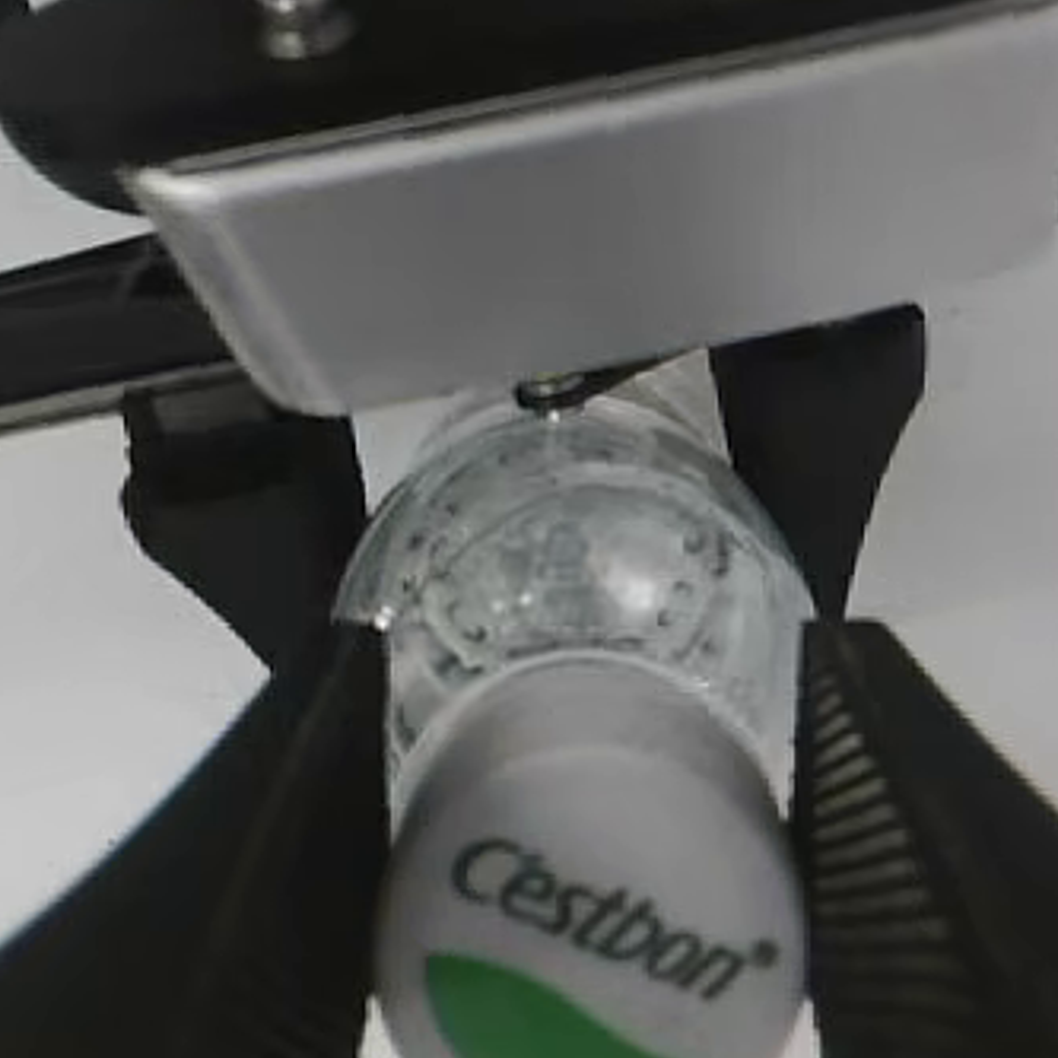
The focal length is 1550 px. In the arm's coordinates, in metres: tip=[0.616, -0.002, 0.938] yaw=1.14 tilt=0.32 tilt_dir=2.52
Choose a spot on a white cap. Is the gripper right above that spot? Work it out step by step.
White cap: pixel (583, 967)
Where the gripper would land: (599, 742)
Offset right in the picture ≈ -0.002 m
Offset up in the picture ≈ -0.011 m
Picture right, in the arm's axes = (cos(yaw), sin(yaw)) = (cos(1.14), sin(1.14)) = (0.418, 0.909)
Picture up, in the arm's axes = (-sin(yaw), cos(yaw)) = (-0.909, 0.418)
Move = offset right · picture right + offset up · picture up = -0.002 · (0.418, 0.909) + (-0.011) · (-0.909, 0.418) = (0.009, -0.006) m
New position = tip + move = (0.616, -0.002) + (0.009, -0.006) = (0.625, -0.008) m
Distance to move = √(0.009² + (-0.006)²) = 0.011 m
Lined up (within 0.02 m)? 0.011 < 0.02, so yes
